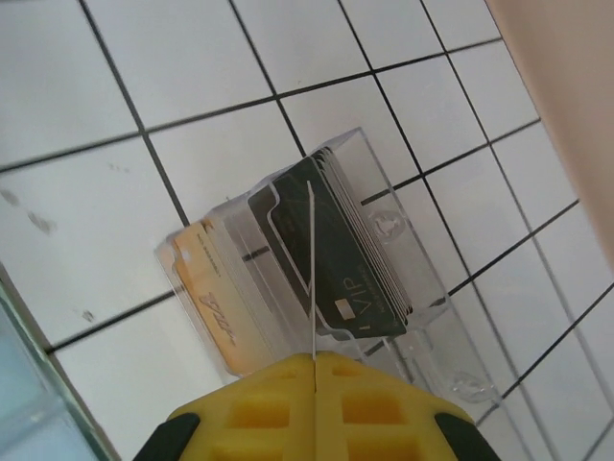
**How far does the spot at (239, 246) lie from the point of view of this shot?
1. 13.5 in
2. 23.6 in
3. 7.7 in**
3

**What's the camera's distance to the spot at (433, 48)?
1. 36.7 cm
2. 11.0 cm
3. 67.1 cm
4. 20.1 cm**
1

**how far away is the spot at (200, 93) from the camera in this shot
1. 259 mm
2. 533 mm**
1

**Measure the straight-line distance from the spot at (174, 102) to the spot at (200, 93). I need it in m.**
0.020 m.

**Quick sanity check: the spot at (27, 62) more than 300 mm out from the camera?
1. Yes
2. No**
2

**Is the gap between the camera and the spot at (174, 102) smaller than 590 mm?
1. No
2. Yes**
2

